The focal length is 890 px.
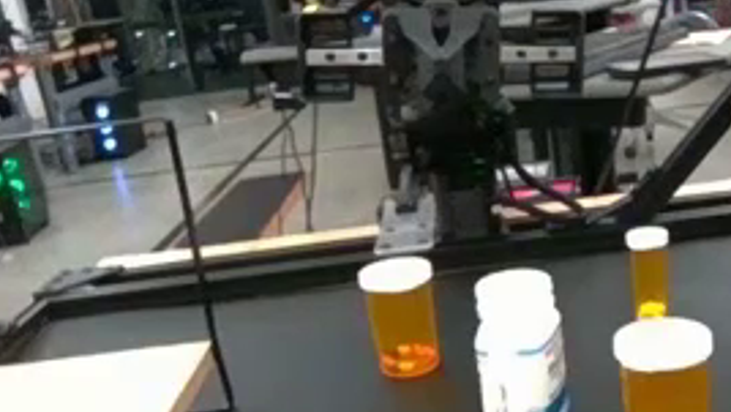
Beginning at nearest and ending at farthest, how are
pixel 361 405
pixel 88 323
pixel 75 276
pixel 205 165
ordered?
pixel 361 405 < pixel 88 323 < pixel 75 276 < pixel 205 165

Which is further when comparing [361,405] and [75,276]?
[75,276]

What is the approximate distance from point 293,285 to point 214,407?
212mm

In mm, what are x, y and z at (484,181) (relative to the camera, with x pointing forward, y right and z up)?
(750, 102, 20)

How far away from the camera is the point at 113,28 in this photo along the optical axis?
503.0 centimetres

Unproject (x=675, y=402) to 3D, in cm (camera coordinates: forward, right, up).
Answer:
(37.9, 14.0, -8.8)

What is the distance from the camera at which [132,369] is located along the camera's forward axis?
52.6 centimetres

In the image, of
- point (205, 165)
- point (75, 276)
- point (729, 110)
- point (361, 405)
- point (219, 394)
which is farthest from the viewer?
point (205, 165)

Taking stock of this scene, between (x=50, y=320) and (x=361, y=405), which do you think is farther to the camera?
(x=50, y=320)

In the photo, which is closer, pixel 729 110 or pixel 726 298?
pixel 726 298

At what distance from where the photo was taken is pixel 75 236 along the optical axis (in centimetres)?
448.2

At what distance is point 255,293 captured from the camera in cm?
76.6

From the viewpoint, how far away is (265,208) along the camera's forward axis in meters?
3.902

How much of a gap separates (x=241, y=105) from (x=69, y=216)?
1.086m

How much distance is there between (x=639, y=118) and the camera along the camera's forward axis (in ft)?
3.898

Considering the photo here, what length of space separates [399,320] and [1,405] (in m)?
0.227

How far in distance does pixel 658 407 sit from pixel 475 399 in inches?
5.76

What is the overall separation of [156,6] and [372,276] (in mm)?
4723

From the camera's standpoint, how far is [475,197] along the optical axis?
0.748 metres

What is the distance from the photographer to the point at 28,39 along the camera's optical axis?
4.975m

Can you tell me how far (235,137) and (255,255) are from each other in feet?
13.652

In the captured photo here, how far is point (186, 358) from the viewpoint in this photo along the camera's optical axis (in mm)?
530

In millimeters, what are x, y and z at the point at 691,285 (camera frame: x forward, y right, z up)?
(623, 240, -57)
